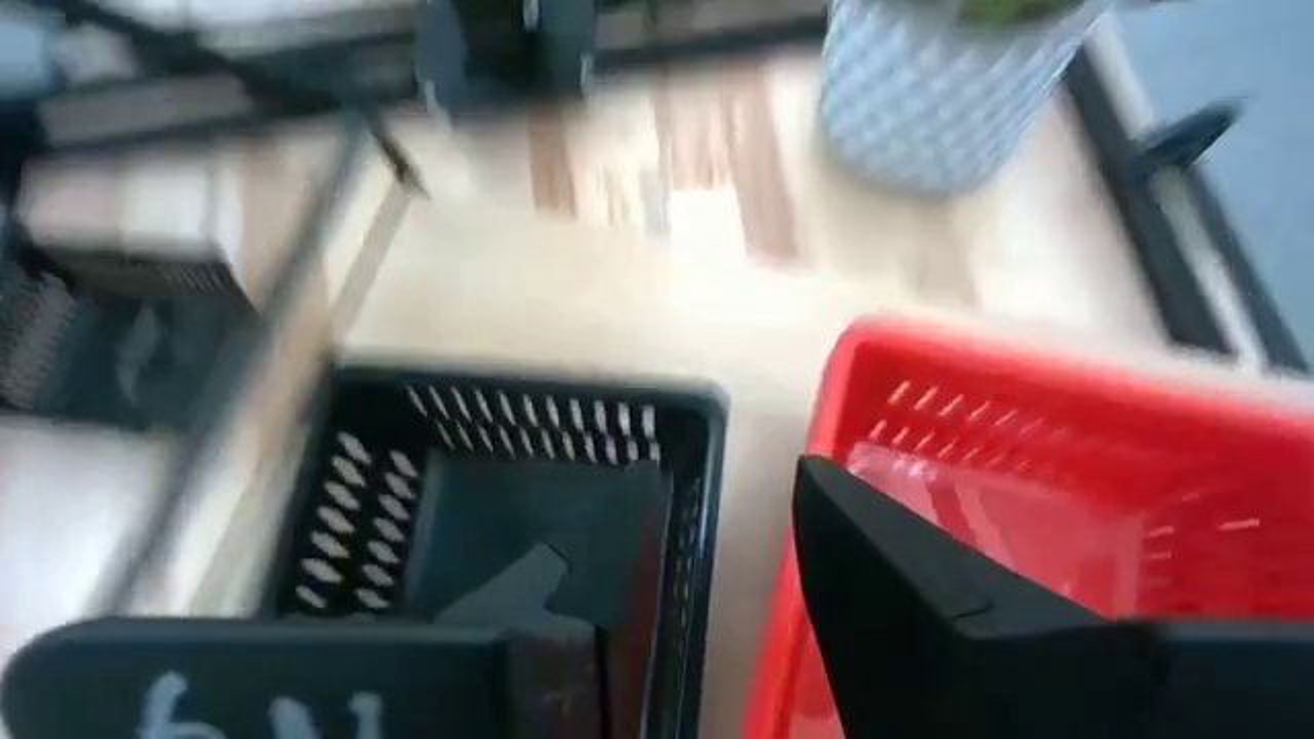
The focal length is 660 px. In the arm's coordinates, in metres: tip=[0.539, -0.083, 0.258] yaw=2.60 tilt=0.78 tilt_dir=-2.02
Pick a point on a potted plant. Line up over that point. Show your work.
Potted plant: pixel (941, 68)
Where the gripper would land: (719, 607)
Error right in the picture ≈ 0.117 m
Error up in the picture ≈ 0.246 m
Picture right, in the arm's axes = (cos(yaw), sin(yaw)) = (cos(2.60), sin(2.60)) = (-0.857, 0.516)
Picture up, in the arm's axes = (-sin(yaw), cos(yaw)) = (-0.516, -0.857)
Move = error right * picture right + error up * picture up = 0.117 * (-0.857, 0.516) + 0.246 * (-0.516, -0.857) = (-0.227, -0.150) m
Goal = tip + move = (0.539, -0.083) + (-0.227, -0.150) = (0.312, -0.233) m
Length of the move = sqrt((-0.227)^2 + (-0.150)^2) = 0.272 m
Lined up before the move (within 0.02 m)? 0.272 >= 0.02, so no
